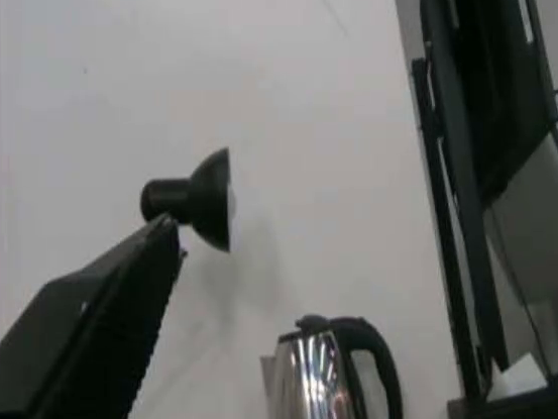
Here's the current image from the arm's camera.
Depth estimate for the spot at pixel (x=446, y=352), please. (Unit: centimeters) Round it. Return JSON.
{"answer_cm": 81}
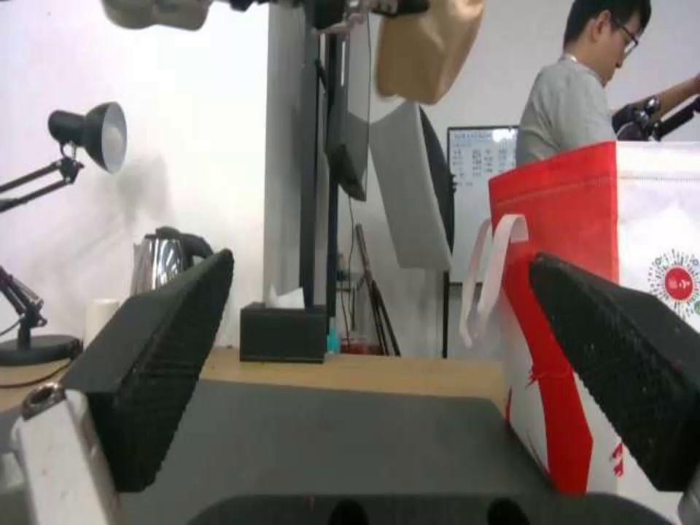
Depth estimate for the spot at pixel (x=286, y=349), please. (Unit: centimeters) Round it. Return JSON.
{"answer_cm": 85}
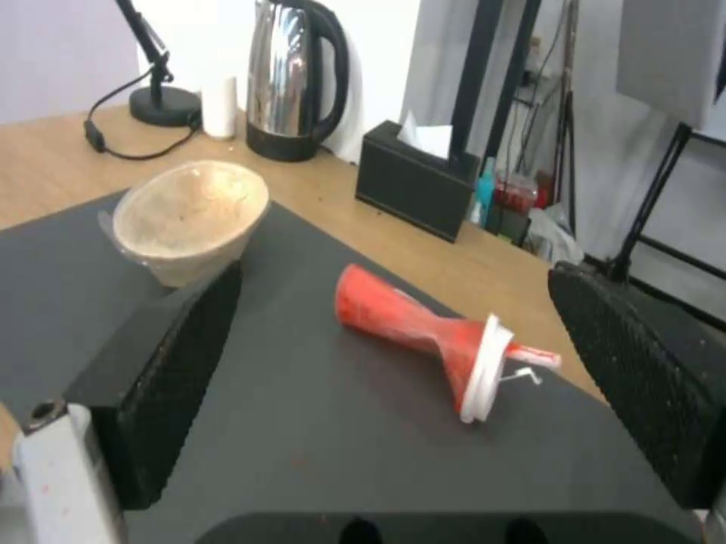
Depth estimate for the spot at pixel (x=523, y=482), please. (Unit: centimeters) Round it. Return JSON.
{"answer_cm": 36}
